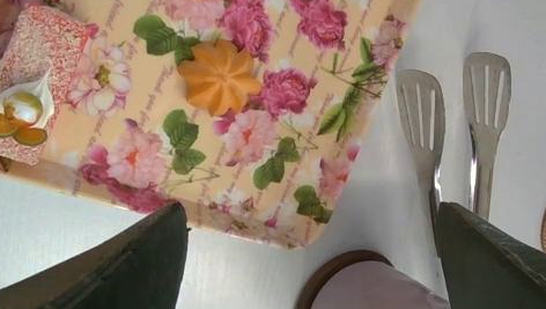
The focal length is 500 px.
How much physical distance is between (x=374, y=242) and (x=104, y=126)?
8.05 inches

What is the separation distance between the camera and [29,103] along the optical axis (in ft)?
0.670

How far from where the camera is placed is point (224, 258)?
314mm

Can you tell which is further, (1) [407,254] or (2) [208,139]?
(1) [407,254]

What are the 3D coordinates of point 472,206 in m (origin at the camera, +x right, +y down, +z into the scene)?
(0.161, 0.042, 0.387)

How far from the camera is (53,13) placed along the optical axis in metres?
0.213

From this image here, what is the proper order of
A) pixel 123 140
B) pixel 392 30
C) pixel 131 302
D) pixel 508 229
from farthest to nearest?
pixel 508 229 → pixel 392 30 → pixel 123 140 → pixel 131 302

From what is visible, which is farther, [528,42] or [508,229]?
[508,229]

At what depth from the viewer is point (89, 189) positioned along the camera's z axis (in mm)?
259

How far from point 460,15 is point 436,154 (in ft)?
0.343

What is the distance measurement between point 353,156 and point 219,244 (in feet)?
0.330

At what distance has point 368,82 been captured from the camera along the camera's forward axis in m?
0.319

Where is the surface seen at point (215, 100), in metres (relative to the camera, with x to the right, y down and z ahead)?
(-0.030, -0.029, 0.273)

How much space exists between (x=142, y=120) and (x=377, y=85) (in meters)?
0.146

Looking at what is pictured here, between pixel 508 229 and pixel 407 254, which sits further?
pixel 508 229

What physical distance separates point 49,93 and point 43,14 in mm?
32

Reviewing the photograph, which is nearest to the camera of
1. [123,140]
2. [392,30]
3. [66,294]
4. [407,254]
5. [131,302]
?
[66,294]

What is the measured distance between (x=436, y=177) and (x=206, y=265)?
0.564 ft

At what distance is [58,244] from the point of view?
0.272 m

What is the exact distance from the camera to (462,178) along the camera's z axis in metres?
0.384

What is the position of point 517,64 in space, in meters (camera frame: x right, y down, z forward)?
(0.197, -0.073, 0.383)

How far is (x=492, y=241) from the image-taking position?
104 millimetres

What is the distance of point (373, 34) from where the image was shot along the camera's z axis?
31.8 cm
